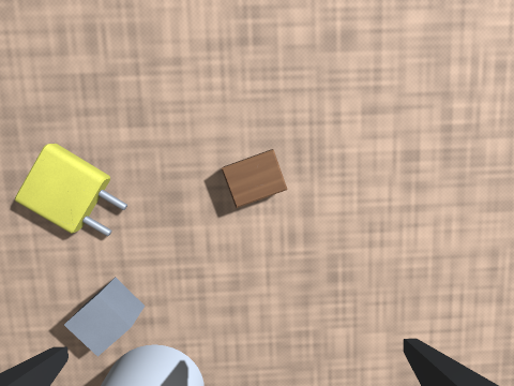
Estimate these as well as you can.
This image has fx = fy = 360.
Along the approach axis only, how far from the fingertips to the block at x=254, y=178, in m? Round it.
0.10
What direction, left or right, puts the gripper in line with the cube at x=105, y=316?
left
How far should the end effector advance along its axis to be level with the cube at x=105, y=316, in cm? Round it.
9
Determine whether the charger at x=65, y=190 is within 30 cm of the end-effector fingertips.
yes
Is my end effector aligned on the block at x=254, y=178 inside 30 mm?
no
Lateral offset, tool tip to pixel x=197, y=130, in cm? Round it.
left 3
